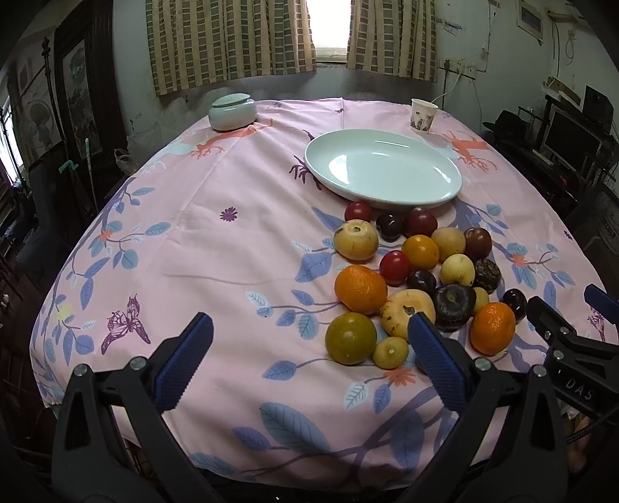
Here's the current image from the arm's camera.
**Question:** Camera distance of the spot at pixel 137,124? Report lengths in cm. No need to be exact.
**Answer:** 114 centimeters

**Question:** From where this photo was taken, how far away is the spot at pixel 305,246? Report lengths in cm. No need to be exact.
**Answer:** 26 centimeters

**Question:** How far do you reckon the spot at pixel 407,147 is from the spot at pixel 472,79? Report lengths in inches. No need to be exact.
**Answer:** 46 inches

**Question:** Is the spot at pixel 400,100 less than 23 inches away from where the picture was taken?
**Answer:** No

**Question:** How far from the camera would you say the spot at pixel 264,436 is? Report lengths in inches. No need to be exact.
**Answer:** 5 inches

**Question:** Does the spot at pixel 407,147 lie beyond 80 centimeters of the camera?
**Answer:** No

